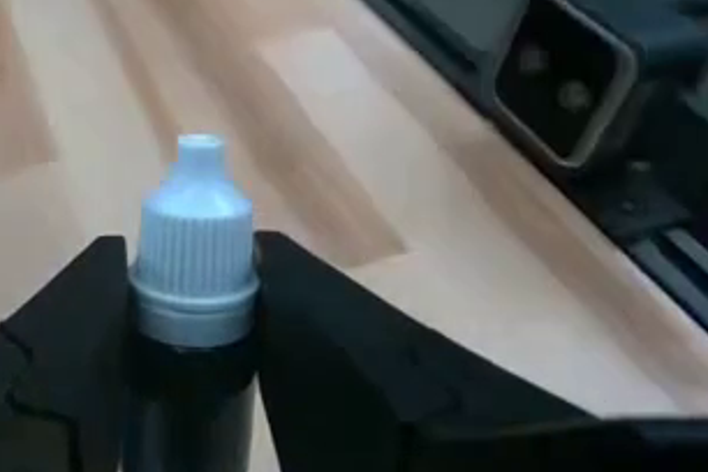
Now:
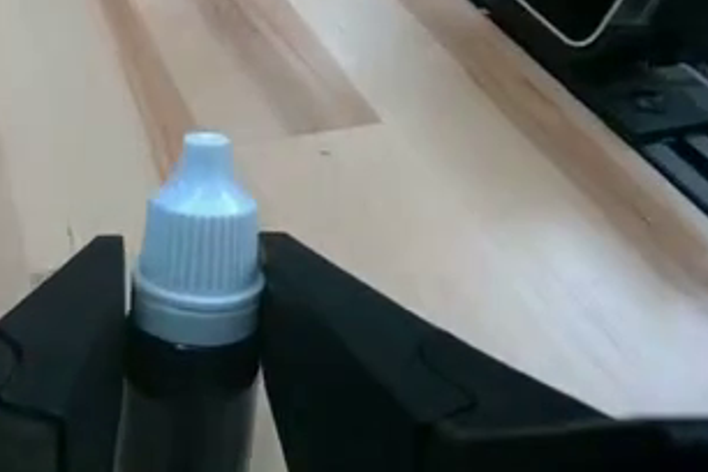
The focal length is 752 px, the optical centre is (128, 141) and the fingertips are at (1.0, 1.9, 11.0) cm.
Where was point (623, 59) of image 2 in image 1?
[608, 170]
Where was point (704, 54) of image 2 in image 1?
[670, 174]
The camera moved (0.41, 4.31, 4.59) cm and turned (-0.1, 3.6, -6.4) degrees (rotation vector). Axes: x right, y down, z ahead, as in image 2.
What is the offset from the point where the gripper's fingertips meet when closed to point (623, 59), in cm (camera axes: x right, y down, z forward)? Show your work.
Same point in image 1: (608, 170)
Lens distortion: small
Corrected for the turn = (608, 170) rotated by (0.1, -3.6, 6.4) degrees = (538, 216)
Disparity in y = 216 - 59 = 157 px
Pixels from centre = 216 - 141 = 75 px
Depth = (focal length * move down - pixels from centre * move ahead) / disparity = (752 * 4.31 - 75 * 4.59) / 157 = (3241.12 - 344.25) / 157 = 2896.87 / 157 = 18.5 cm
Right of the camera = (x - centre x) * depth / focal length = (623 - 128) * 18.5 / 752 = 12.2 cm
Down from the camera = (y - centre y) * depth / focal length = (59 - 141) * 18.5 / 752 = -2.0 cm
Offset = (right, down, depth) - fingertips = (12.2, -2.0, 18.5) - (1.0, 1.9, 11.0) = (11.2, -3.9, 7.5) cm
Between the fingers? no
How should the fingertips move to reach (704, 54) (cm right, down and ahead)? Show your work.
Same point in image 1: (670, 174)
Lens distortion: small
Corrected for the turn = (670, 174) rotated by (0.1, -3.6, 6.4) degrees = (595, 227)
Disparity in y = 227 - 54 = 173 px
Pixels from centre = 227 - 141 = 86 px
Depth = (focal length * move down - pixels from centre * move ahead) / disparity = (752 * 4.31 - 86 * 4.59) / 173 = (3241.12 - 394.74) / 173 = 2846.38 / 173 = 16.5 cm
Right of the camera ~ 12.9 cm
Down from the camera ~ -1.9 cm
Offset = (right, down, depth) - fingertips = (12.9, -1.9, 16.5) - (1.0, 1.9, 11.0) = (11.9, -3.8, 5.5) cm
Between the fingers? no
